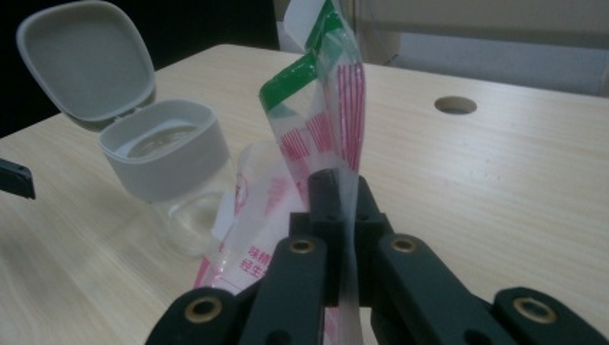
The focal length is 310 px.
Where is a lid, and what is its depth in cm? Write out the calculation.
Position in the image: (85, 56)
Edges: (42, 85), (137, 31)
Span in pixels = √((137 − 42)² + (85 − 31)²) = 109 px
True span ≈ 7.5 cm
Depth = focal length × true span / span in pixels = 310 × 7.5 / 109 = 21.3 cm
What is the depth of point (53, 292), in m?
0.25
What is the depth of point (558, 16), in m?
1.29
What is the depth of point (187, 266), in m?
0.25
